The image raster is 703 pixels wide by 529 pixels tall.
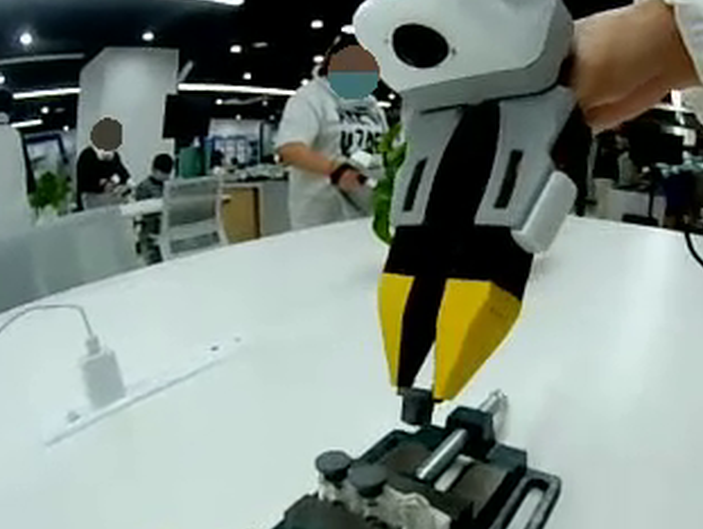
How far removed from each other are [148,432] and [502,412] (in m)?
0.32

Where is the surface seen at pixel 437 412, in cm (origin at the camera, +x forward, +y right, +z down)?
(39.2, 7.2, 12.7)

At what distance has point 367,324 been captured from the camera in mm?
627

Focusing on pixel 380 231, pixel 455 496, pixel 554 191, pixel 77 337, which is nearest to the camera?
pixel 554 191

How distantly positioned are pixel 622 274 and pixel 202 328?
0.80m

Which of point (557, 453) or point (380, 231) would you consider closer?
point (557, 453)

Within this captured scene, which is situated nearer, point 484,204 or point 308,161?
point 484,204

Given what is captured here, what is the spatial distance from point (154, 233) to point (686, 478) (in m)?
3.71

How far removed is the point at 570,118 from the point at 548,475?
9.16 inches

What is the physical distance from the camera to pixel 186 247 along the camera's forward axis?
327.2 centimetres

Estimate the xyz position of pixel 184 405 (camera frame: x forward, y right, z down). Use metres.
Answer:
(0.427, -0.167, 0.125)

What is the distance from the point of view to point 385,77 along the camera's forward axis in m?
0.21

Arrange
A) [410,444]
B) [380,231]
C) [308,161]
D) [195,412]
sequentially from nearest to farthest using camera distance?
[410,444], [195,412], [380,231], [308,161]

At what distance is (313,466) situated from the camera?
326 millimetres

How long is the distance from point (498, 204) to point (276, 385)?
0.34 meters

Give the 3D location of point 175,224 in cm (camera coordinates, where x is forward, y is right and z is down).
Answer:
(320.4, -125.1, -30.8)

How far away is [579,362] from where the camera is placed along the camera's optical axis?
0.47 meters

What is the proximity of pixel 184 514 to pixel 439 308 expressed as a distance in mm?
225

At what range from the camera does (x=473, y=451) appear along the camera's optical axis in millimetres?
290

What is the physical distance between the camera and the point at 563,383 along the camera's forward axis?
1.405ft

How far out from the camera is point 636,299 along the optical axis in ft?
2.32

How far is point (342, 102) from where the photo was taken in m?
1.80

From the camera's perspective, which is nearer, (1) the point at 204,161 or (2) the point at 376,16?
(2) the point at 376,16
